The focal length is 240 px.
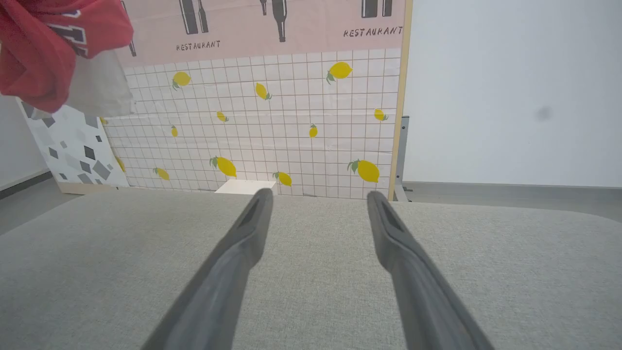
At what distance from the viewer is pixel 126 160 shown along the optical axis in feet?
3.66

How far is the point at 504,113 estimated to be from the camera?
89.8 centimetres

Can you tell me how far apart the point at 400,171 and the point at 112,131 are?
1301mm

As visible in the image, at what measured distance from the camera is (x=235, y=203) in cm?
43.3

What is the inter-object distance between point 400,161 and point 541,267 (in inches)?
30.95

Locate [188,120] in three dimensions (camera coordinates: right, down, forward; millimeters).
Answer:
(-496, -218, 957)

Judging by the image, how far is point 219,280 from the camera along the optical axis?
0.07 meters

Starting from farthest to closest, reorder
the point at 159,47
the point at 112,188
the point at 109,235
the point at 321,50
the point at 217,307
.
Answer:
the point at 112,188 > the point at 159,47 > the point at 321,50 > the point at 109,235 > the point at 217,307

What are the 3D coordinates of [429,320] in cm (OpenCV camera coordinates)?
(2.9, 3.6, 5.7)

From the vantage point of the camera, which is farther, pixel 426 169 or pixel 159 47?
pixel 426 169

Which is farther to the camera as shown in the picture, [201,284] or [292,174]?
[292,174]

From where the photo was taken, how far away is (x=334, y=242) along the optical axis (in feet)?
1.02

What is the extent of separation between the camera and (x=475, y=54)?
2.738 ft

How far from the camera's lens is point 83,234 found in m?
0.36

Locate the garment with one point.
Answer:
[43,48]

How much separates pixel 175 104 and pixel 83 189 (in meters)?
0.89

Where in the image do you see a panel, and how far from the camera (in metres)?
(272, 107), 0.870 metres

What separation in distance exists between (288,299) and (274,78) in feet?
2.46

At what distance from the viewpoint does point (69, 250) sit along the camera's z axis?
1.056ft
